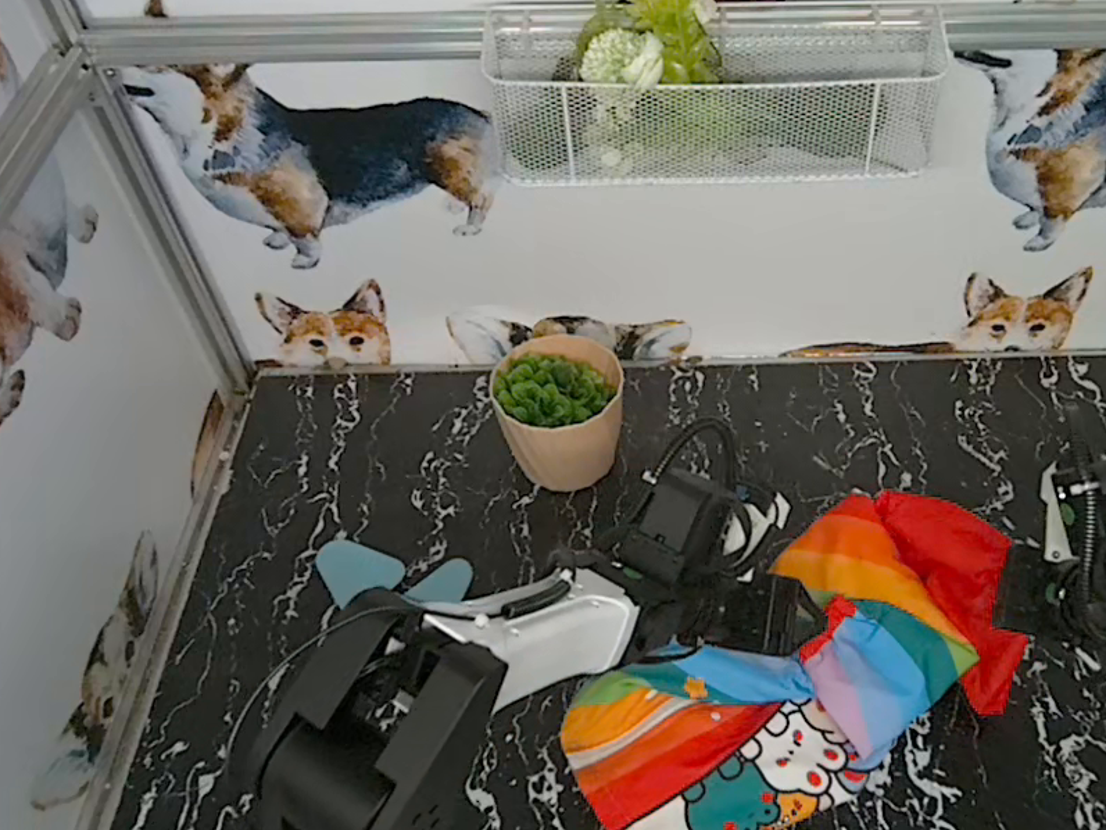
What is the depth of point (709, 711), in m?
0.914
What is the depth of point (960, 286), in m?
1.217
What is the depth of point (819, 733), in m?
0.909
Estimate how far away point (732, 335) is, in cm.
126.7
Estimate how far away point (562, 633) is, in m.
0.635
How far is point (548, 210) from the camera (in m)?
1.134
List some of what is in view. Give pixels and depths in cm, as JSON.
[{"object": "green succulent plant", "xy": [540, 392], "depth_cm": 104.0}]
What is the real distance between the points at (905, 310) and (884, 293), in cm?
3.9
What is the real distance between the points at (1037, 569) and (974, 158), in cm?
49.7
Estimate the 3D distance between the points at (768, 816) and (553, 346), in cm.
52.7
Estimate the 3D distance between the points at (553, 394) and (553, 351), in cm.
7.8
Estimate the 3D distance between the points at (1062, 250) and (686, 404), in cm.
46.1
